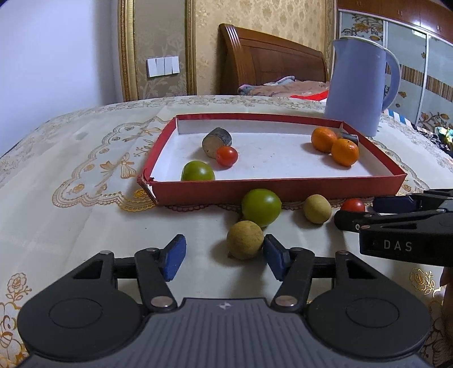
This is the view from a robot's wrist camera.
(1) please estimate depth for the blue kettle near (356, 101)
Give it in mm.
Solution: 376 millimeters.
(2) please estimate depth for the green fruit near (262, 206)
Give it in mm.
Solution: 170 millimeters.
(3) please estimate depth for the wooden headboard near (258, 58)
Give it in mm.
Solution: 1208 millimeters.
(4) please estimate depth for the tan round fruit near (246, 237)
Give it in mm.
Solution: 144 millimeters.
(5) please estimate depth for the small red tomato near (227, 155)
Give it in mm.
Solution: 251 millimeters.
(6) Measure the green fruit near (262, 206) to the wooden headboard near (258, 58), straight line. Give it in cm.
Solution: It's about 137.4 centimeters.
